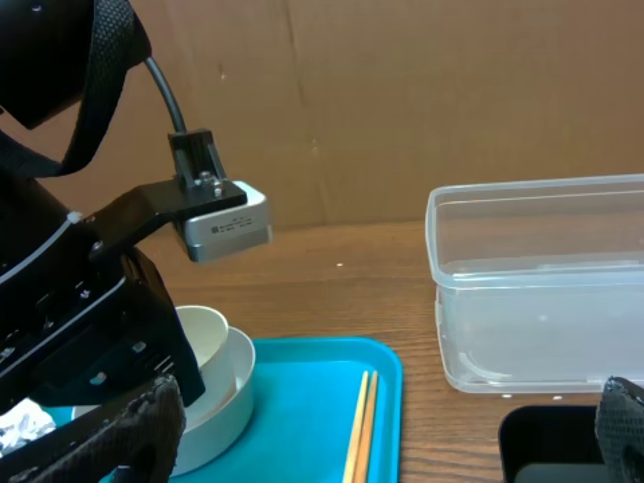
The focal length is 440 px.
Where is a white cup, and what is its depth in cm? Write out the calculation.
Position in the image: (201, 321)
Opposite edges: (203, 306), (211, 414)
Size in the image = sqrt((211 - 203)^2 + (414 - 306)^2) = 108 px
Actual size: about 7.3 cm
Depth = focal length * actual size / size in the image = 440 * 7.3 / 108 = 29.7 cm
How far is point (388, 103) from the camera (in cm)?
56.7
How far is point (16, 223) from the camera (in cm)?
16.5
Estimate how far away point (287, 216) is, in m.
0.658
